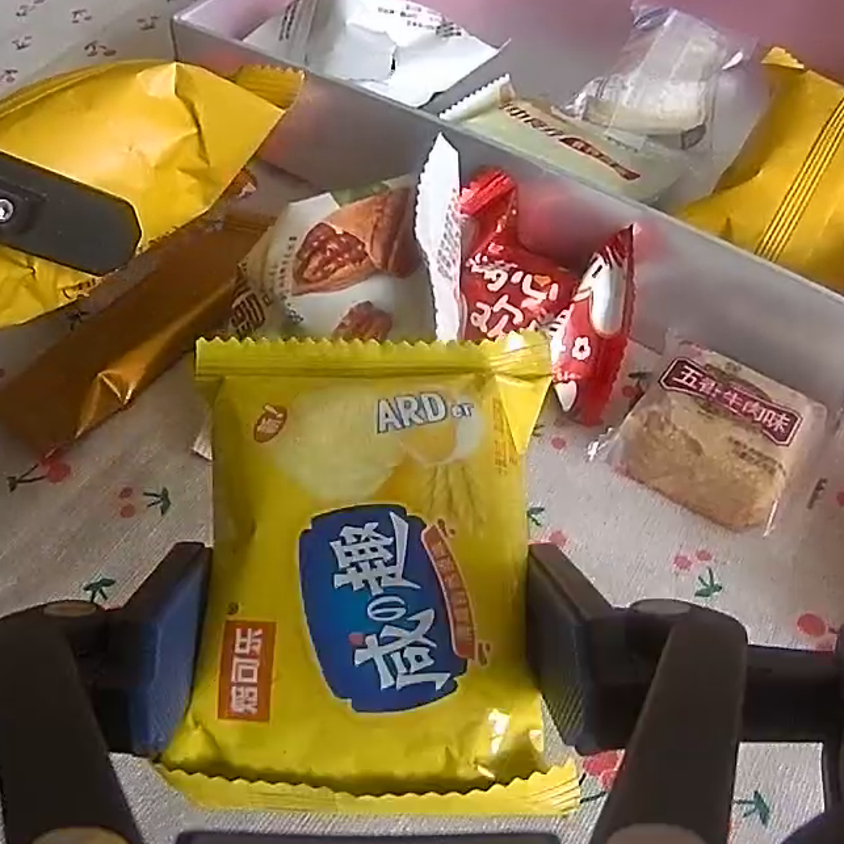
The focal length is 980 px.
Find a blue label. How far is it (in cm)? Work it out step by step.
Location: (369, 582)
Opposite edges: (307, 628), (442, 588)
Size in pixels = sqrt((442 - 307)^2 + (628 - 588)^2) = 141 px
Physical size: about 1.8 cm
Depth = focal length * physical size / size in pixels = 980 * 1.8 / 141 = 12.5 cm
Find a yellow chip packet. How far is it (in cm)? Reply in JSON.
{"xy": [806, 190], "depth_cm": 25.0}
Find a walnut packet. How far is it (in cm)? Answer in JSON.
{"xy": [718, 440], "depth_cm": 21.4}
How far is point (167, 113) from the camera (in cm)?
22.0
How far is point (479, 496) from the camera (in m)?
0.129
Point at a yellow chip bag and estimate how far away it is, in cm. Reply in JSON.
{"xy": [361, 647], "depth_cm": 12.0}
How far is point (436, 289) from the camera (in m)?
0.216
